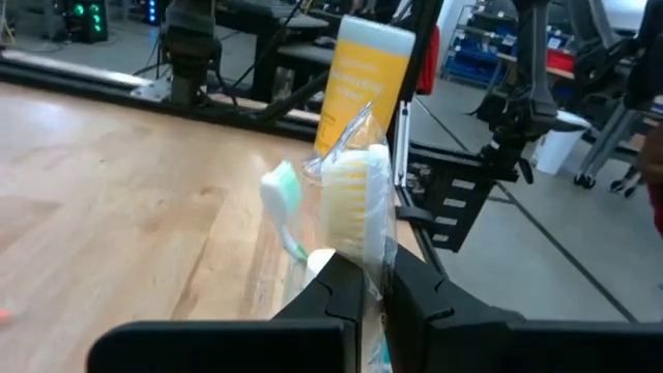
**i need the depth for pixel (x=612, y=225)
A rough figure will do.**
108 in.

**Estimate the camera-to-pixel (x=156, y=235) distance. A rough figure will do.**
12 in.

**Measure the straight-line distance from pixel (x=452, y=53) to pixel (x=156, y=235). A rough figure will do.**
230 in.

